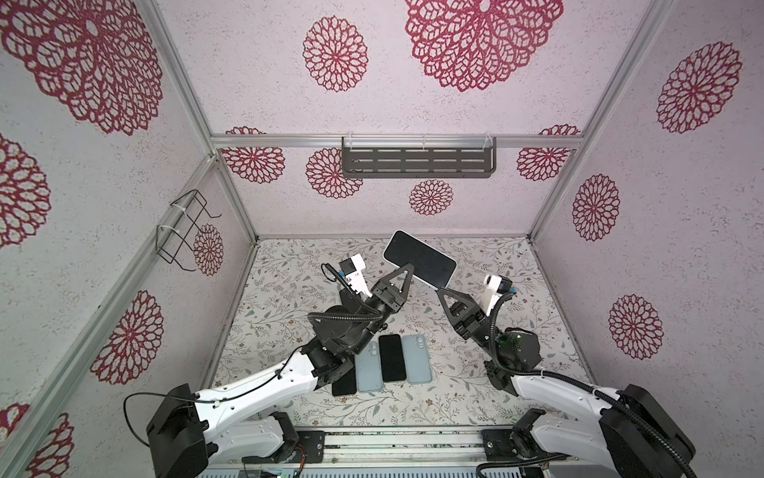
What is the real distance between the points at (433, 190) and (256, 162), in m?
0.64
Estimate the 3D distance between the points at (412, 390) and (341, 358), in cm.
40.3
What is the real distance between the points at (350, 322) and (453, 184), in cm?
79.7
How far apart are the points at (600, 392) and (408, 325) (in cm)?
56.8
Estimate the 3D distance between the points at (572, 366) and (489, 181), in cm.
66.9
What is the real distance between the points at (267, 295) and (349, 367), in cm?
61.3
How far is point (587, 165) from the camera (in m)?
0.97
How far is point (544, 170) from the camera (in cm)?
105.7
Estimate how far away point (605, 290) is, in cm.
90.9
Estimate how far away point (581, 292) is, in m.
1.01
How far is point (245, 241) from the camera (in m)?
1.25
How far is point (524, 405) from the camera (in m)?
0.82
